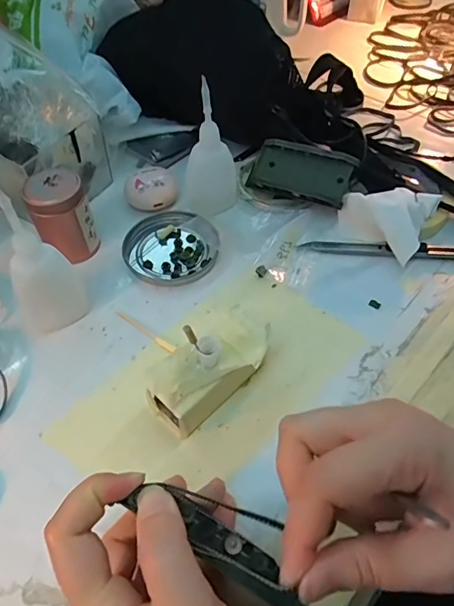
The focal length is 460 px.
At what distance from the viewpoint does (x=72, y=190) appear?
345 millimetres

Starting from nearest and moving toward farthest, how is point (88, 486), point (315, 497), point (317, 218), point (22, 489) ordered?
point (315, 497) → point (88, 486) → point (22, 489) → point (317, 218)

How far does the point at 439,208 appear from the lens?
388 mm

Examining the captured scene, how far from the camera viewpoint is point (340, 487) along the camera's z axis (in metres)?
0.176

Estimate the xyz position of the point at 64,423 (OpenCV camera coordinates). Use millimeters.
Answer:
(-105, 78, 297)

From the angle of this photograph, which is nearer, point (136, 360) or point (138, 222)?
point (136, 360)

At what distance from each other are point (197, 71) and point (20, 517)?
16.18 inches

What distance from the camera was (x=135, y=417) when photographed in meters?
0.299

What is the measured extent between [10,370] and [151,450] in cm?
11.8

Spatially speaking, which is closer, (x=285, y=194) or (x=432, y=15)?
(x=285, y=194)

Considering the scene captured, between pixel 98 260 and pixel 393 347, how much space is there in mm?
243

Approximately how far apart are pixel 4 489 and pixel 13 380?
0.073m

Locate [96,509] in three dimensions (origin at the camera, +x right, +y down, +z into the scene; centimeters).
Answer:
(-5.5, 8.8, 19.6)

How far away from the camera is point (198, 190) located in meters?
0.402

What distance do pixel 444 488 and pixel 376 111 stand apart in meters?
0.449

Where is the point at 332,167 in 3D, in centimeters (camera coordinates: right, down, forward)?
(8.9, -11.5, 39.1)

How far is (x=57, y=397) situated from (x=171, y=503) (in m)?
0.144

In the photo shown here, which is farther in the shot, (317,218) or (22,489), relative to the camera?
(317,218)

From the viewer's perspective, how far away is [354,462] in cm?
17.8

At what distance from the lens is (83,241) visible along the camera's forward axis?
37.0 cm

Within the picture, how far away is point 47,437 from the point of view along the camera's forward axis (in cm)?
29.1

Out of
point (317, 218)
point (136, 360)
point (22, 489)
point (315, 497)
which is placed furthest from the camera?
point (317, 218)

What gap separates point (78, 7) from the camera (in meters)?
0.451
